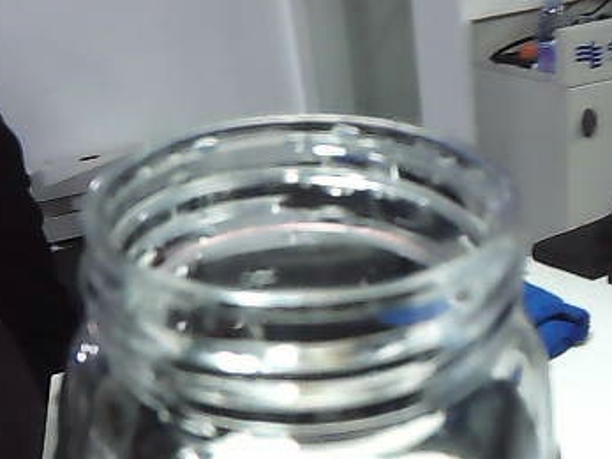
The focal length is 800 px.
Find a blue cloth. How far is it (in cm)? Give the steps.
Pixel: (563, 323)
Edges: (545, 290), (574, 345)
Span in pixels = sqrt((574 - 545)**2 + (345 - 290)**2) = 62 px
Real span ~ 4.2 cm
Distance = focal length * real span / span in pixels = 800 * 4.2 / 62 = 54.2 cm
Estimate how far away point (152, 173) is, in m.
0.091
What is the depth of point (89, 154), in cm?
339.6
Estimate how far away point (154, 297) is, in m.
0.074
